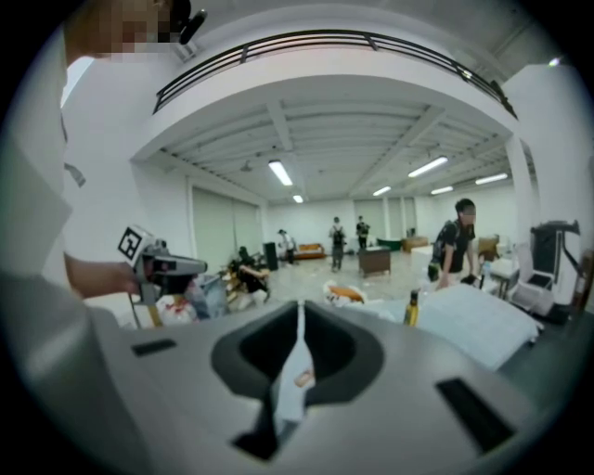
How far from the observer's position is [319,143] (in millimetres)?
2178

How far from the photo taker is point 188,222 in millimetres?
2275

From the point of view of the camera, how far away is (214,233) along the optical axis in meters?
3.214

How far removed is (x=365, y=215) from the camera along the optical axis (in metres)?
5.923

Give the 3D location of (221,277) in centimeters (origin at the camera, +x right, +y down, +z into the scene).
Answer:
(-149.8, 82.5, 233.0)

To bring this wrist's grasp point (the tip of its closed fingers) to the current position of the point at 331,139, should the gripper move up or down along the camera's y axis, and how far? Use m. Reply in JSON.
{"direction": "up", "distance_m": 1.647}

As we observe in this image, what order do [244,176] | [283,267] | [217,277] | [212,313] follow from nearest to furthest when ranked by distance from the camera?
[212,313]
[217,277]
[244,176]
[283,267]

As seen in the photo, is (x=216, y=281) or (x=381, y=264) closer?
(x=216, y=281)

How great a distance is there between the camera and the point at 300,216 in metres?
6.251

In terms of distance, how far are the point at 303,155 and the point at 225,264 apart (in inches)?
132.24

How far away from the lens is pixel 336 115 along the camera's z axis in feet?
4.833

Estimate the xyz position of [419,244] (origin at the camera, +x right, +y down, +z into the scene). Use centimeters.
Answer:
(493.5, 45.4, 481.8)

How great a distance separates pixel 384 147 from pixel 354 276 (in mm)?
3305

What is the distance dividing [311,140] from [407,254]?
225.80 inches

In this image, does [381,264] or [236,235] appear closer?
[381,264]

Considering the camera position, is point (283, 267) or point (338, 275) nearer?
point (338, 275)

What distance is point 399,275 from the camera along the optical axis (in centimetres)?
336.5

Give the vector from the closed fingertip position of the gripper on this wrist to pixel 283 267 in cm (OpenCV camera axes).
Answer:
(-71.9, 130.1, 532.5)

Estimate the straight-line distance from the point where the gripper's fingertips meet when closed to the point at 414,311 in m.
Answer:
0.627

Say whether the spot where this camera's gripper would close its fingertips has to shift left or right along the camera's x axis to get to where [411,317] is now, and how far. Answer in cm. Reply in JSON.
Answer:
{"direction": "right", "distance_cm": 46.0}

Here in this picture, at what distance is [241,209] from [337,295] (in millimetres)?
4209

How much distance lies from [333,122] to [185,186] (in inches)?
113.21

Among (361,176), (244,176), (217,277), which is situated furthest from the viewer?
(361,176)

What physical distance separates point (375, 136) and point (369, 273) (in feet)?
10.623

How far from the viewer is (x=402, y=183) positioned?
14.479 feet

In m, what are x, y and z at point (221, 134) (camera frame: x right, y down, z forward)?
(-1.172, -1.439, 1.621)

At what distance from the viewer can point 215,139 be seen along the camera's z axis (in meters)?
1.665
